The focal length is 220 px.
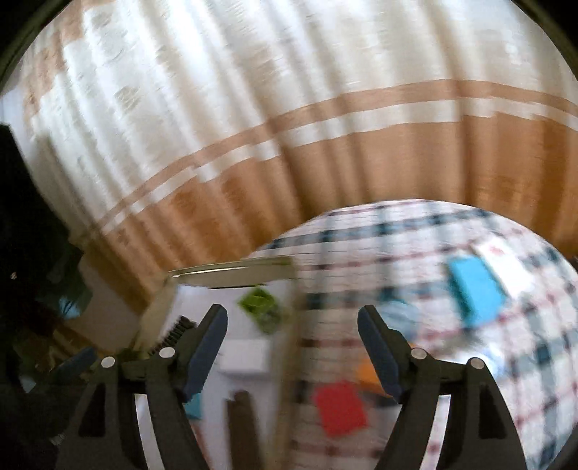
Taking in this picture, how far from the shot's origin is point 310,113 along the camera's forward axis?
311mm

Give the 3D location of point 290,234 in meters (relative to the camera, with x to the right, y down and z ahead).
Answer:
(-0.003, -0.024, 0.354)

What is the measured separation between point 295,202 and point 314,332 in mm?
277

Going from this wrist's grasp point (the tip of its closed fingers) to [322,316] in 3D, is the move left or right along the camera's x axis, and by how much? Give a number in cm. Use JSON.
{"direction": "right", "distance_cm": 3.2}

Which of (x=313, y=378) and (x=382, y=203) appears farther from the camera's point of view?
(x=382, y=203)

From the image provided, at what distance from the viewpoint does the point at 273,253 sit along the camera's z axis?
33.2 cm

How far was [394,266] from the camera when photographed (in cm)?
24.2

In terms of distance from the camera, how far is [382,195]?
1.174 feet

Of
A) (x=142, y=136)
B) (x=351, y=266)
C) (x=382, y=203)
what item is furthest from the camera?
(x=142, y=136)

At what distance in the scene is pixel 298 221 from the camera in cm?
45.2

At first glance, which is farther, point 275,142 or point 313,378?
point 275,142

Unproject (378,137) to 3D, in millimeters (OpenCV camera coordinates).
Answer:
(135, -174, 297)

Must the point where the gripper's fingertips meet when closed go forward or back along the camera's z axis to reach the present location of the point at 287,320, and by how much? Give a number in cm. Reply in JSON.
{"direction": "forward", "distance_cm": 5.2}

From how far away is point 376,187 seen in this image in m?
0.353

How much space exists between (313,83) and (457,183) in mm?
283

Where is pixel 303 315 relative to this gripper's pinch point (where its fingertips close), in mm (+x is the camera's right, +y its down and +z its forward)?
(12, 35, 104)

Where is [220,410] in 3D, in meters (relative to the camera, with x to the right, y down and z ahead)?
(-0.068, 0.155, 0.164)

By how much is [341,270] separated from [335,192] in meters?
0.186

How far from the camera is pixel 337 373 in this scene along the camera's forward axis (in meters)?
0.176

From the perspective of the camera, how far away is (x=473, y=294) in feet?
0.477

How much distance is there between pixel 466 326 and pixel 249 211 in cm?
46.0

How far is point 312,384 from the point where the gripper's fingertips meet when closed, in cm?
10.1

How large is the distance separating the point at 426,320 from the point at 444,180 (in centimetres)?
24.4

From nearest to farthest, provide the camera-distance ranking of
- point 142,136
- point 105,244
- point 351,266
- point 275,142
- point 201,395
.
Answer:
point 201,395
point 351,266
point 275,142
point 142,136
point 105,244

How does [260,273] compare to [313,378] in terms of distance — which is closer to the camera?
[313,378]

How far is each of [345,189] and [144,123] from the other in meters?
0.500

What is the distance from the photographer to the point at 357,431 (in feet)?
0.418
